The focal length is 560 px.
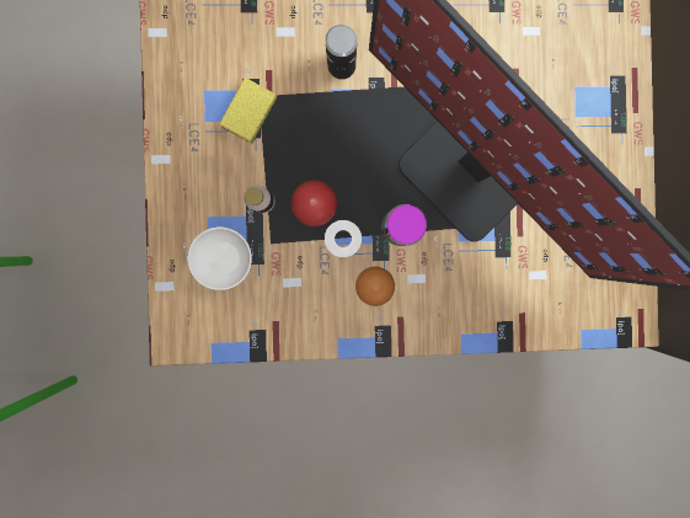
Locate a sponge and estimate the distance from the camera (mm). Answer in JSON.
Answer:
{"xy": [249, 110], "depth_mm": 1028}

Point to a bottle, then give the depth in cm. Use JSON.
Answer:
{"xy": [258, 198], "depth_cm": 95.3}

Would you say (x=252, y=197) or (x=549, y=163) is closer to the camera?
(x=549, y=163)

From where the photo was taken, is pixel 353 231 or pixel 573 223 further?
pixel 353 231

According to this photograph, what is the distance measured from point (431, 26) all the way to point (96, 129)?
4.511ft

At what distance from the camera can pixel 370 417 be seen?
5.721 feet

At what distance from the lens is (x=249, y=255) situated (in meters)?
1.033

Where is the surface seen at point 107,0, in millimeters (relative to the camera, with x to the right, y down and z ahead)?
(-710, -776, 1721)

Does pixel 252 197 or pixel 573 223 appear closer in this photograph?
pixel 573 223

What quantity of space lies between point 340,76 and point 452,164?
10.36 inches

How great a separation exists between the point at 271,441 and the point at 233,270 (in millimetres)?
871

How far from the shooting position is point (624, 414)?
174.1 cm

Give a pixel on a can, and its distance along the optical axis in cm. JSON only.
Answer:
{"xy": [341, 51], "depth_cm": 92.1}

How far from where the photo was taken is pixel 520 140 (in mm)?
700

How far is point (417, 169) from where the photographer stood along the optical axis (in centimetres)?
104.5

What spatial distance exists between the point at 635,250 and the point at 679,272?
0.208ft

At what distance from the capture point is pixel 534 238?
41.72 inches

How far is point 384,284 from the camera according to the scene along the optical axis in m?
0.997

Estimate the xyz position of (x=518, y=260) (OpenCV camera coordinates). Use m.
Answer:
(0.333, 0.002, 1.061)

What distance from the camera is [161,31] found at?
1.054 metres
